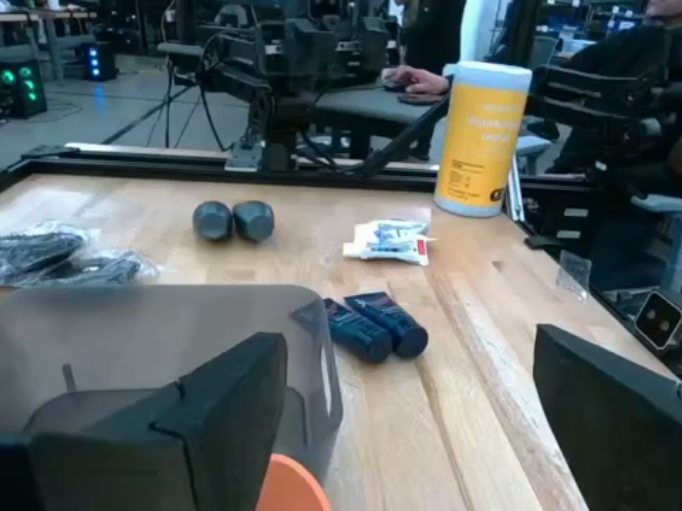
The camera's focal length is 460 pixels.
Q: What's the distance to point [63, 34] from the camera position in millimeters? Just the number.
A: 4755
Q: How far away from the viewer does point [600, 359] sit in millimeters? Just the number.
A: 82
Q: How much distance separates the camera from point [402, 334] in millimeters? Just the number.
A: 369
